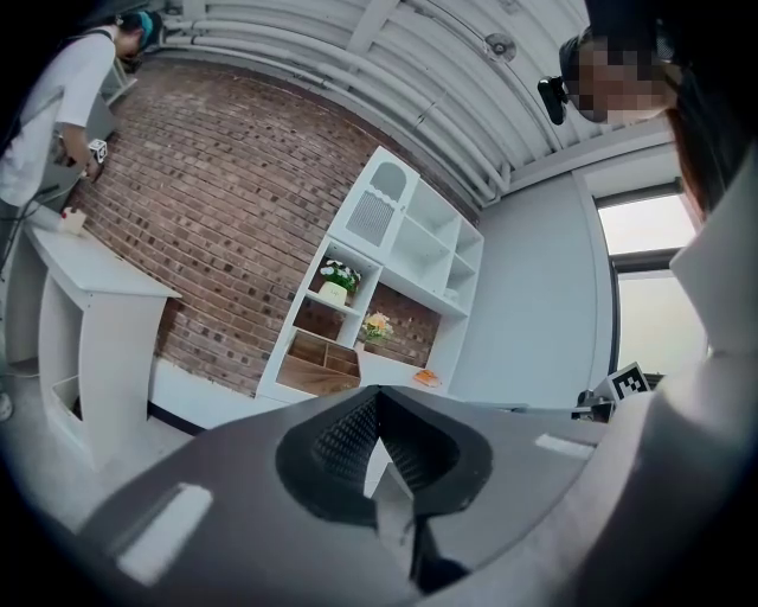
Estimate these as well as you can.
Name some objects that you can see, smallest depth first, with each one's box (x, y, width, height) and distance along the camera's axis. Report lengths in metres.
wooden box: [277, 331, 83, 65]; 0.389 m
white flower pot: [319, 282, 29, 24]; 0.763 m
yellow flower bouquet: [361, 312, 32, 31]; 0.845 m
white shelving cabinet: [258, 148, 225, 254]; 0.855 m
white desk: [356, 350, 93, 46]; 1.024 m
orange object: [413, 370, 29, 18]; 1.063 m

